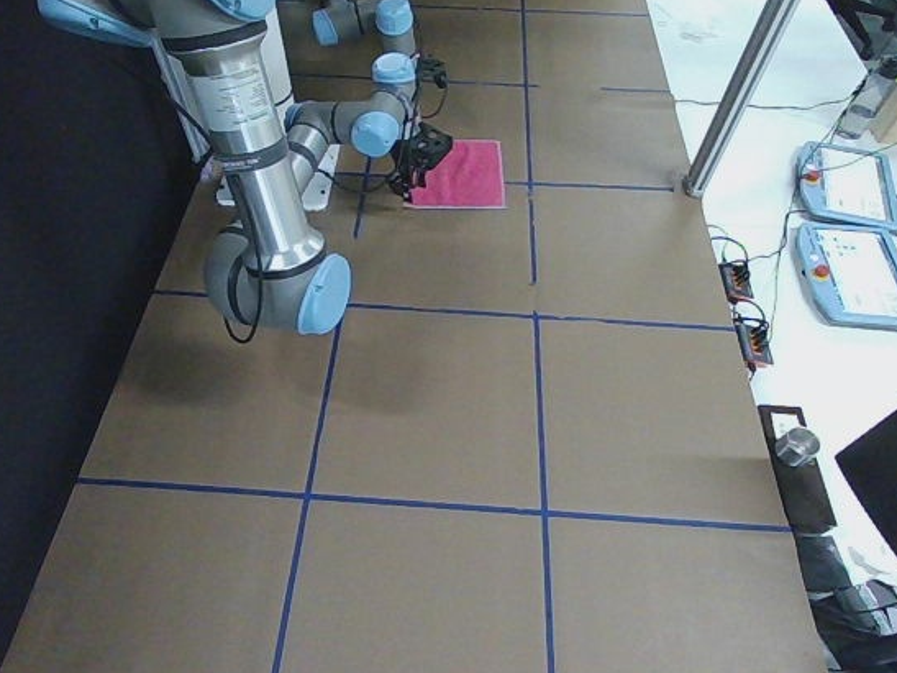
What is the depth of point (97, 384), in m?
1.257
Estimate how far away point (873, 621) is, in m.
0.981
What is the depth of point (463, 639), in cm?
89.9
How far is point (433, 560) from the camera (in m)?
0.964
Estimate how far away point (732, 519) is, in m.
1.003
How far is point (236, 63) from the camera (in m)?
0.661
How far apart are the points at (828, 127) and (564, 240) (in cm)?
100.9
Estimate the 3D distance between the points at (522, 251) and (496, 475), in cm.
52.6
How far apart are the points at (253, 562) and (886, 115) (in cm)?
196.6
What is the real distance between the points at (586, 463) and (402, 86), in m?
0.751
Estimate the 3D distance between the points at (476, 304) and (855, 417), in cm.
79.5
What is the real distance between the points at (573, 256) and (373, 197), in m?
0.487
